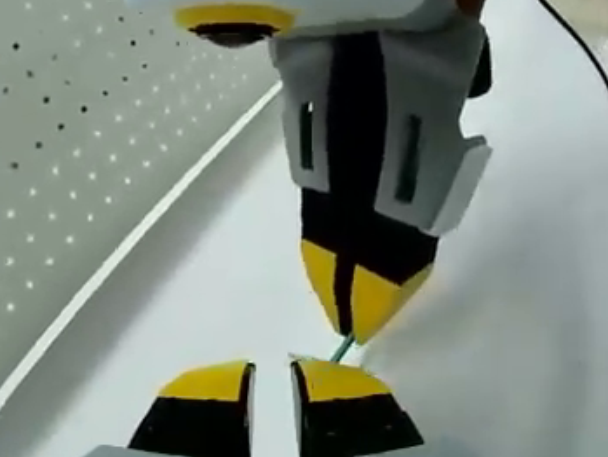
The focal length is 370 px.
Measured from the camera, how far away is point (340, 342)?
0.616 feet

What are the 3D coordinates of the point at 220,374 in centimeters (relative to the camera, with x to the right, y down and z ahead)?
(-2.3, 4.3, 9.9)

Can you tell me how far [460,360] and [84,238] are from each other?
287 mm

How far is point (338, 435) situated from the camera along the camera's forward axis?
70 mm

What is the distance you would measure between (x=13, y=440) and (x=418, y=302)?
0.980 feet

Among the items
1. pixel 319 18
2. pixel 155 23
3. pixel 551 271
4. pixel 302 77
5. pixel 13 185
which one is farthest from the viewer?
pixel 155 23

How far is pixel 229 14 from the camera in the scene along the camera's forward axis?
0.06m

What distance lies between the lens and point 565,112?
0.838 feet

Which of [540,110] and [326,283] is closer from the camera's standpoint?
[326,283]

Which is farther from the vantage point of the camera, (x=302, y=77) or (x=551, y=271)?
(x=551, y=271)

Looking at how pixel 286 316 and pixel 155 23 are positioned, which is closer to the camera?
pixel 286 316

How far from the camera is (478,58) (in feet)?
0.27

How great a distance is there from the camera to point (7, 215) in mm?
209

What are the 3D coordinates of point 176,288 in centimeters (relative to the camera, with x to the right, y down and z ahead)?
(-9.2, 4.5, 25.6)

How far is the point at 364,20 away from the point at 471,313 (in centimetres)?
15.3

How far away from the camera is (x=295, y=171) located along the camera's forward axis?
5.75 inches

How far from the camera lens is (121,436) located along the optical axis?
0.569ft

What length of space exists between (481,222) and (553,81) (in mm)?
220

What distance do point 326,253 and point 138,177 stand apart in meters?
0.24

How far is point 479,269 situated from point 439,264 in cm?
2.4

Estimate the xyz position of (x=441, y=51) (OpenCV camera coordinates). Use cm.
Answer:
(3.7, -4.5, 8.4)

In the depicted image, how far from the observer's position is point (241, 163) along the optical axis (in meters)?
0.36

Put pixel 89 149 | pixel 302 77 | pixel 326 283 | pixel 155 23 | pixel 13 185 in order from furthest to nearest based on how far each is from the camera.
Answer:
1. pixel 155 23
2. pixel 89 149
3. pixel 13 185
4. pixel 326 283
5. pixel 302 77
